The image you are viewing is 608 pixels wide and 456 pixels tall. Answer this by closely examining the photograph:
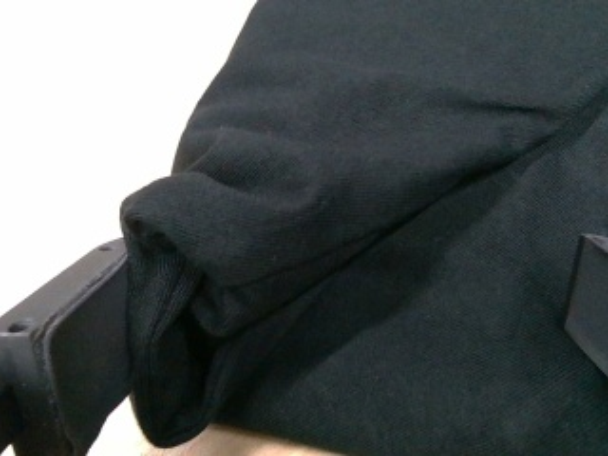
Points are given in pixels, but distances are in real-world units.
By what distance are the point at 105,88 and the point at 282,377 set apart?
0.12 meters

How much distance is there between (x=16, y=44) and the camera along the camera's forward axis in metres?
0.17

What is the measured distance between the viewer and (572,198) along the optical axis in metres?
0.10

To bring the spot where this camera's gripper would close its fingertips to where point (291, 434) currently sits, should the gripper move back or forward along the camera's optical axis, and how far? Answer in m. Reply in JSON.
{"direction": "back", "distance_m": 0.022}

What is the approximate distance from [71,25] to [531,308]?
19.9 centimetres

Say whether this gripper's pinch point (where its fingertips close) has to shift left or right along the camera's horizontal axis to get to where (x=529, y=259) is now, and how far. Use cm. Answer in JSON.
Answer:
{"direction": "right", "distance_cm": 3.9}

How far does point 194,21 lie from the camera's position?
0.17m

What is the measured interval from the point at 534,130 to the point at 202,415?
0.371ft

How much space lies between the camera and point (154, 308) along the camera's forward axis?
0.08m

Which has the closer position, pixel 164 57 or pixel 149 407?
pixel 149 407

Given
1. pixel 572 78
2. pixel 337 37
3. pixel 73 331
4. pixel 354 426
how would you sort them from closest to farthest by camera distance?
pixel 73 331 < pixel 354 426 < pixel 572 78 < pixel 337 37

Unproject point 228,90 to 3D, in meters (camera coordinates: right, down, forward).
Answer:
(-0.024, -0.044, 0.134)

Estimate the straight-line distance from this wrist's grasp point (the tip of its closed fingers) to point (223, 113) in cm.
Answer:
5.8

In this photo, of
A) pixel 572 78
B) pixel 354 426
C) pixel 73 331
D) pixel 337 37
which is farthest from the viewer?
pixel 337 37

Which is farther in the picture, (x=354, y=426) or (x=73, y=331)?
(x=354, y=426)

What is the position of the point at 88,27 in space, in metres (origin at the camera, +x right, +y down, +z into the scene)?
(-0.088, -0.082, 0.174)

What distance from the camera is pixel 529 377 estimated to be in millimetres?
86

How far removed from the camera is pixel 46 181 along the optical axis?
5.41 inches

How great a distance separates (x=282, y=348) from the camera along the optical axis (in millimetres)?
99

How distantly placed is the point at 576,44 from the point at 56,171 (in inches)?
6.96

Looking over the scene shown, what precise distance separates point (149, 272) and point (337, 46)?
0.341 feet

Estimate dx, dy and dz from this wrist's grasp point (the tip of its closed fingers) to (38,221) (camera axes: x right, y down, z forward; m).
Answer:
(-0.097, -0.010, 0.018)

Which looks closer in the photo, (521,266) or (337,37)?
(521,266)

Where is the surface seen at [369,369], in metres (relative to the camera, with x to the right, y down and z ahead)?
(0.015, 0.032, 0.093)

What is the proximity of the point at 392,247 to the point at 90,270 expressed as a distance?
0.223 feet

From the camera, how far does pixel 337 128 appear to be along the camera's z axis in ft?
0.38

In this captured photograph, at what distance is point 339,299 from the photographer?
102 mm
